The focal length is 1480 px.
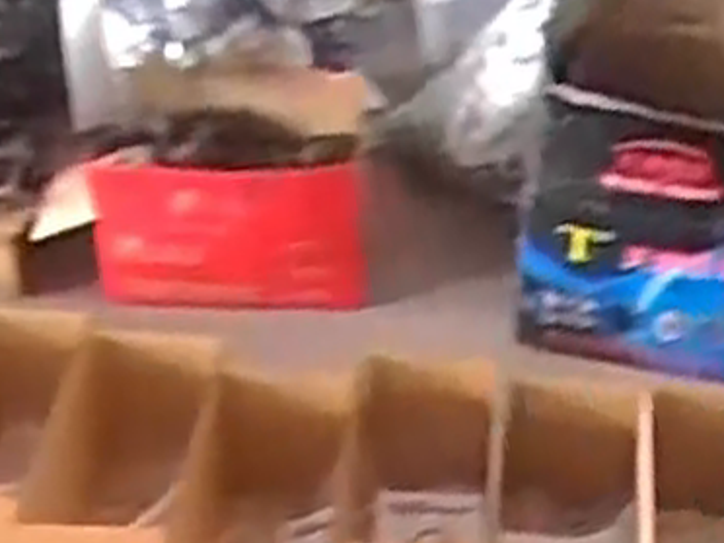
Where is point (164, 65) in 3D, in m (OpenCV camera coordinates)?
(-0.321, -0.336, 2.472)

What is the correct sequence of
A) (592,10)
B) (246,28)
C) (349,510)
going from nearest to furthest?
(349,510) < (592,10) < (246,28)

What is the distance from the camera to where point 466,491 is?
1935 mm

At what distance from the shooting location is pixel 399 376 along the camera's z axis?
5.986ft

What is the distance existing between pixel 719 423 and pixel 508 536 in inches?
12.22

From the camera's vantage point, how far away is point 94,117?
8.323 feet

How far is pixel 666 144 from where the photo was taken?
6.561 feet

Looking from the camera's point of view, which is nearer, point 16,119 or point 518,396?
point 518,396

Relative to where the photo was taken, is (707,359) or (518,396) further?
(707,359)

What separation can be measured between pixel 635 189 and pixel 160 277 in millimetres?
749

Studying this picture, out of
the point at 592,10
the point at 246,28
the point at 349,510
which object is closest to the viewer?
the point at 349,510

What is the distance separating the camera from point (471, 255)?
2.784 metres

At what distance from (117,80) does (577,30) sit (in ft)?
2.689

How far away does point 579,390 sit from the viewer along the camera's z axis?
2028mm

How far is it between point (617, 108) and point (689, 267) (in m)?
0.262

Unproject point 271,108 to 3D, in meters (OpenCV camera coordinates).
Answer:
(-0.143, -0.261, 2.404)

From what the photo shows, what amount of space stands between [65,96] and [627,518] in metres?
1.175

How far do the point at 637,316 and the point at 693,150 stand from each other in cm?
26.4

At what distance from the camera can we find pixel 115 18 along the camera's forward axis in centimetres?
243.7

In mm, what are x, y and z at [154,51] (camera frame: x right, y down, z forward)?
(-336, -359, 2474)

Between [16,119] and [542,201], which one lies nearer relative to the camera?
[542,201]

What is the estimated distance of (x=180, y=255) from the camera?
2.269 m

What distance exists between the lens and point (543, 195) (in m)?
2.024
